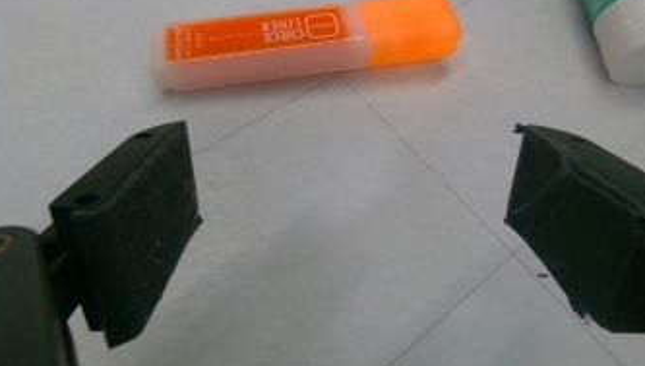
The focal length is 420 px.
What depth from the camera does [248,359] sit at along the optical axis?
118 mm

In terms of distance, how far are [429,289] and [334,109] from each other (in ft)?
0.242

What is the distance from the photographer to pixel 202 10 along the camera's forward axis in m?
0.181

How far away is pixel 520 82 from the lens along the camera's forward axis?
0.560ft

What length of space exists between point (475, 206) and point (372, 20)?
0.255 ft

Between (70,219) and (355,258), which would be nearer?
(70,219)

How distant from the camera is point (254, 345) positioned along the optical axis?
12.0 centimetres

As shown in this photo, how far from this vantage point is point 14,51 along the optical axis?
165mm

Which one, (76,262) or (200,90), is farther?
(200,90)

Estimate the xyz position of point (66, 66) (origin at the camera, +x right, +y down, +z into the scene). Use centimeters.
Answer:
(-9.9, -4.5, 16.3)

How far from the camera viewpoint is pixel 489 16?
187 mm

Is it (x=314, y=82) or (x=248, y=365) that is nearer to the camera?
(x=248, y=365)

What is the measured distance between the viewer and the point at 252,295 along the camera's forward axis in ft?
0.416

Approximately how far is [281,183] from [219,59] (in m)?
0.050

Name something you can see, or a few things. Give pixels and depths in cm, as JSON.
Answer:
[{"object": "highlighter", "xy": [303, 39], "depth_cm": 15.2}]

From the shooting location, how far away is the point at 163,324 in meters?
0.121

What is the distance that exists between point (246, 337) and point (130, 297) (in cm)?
5.4

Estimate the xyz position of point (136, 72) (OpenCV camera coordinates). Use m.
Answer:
(-0.072, -0.043, 0.164)
